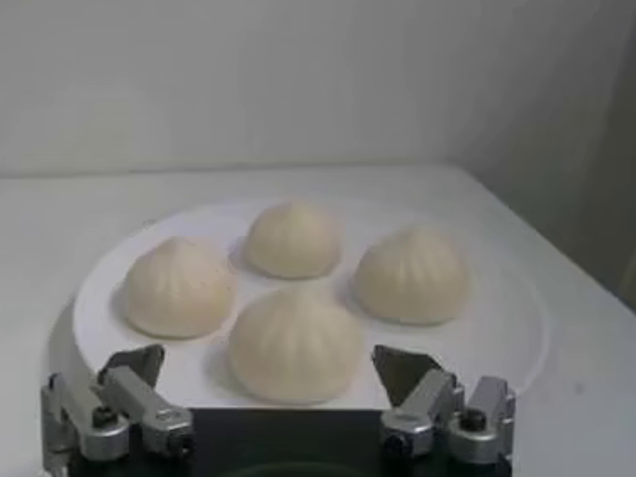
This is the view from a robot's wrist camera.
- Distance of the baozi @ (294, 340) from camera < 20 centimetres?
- No.
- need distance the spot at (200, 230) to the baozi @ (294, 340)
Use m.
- 0.212 metres.
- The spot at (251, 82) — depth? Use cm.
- 63.7 centimetres.
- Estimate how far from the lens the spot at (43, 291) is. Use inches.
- 17.0 inches.
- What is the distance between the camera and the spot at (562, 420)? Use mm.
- 347 millimetres.
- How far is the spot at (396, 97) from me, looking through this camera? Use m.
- 0.673 metres.
